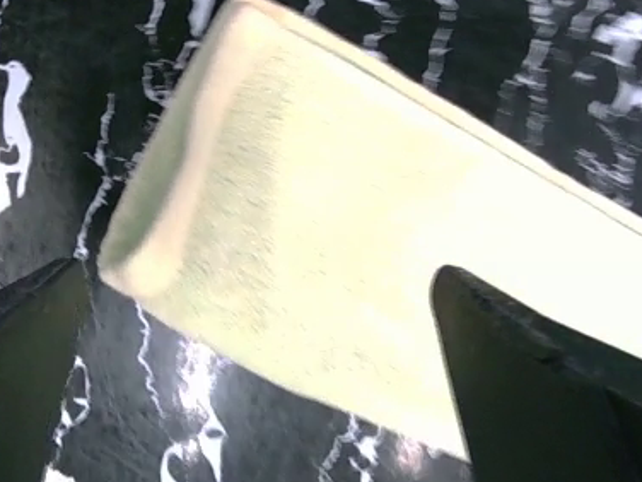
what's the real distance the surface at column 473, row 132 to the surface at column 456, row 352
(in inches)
They're about 5.8 inches apart.
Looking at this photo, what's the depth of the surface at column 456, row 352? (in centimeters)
Around 14.2 centimeters.
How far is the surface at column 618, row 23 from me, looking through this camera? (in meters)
About 0.282 meters.
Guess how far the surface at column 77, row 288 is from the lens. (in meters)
I'd say 0.148 meters.
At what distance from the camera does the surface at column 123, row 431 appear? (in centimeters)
Depth: 25.1 centimeters.
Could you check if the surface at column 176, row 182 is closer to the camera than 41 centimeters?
yes
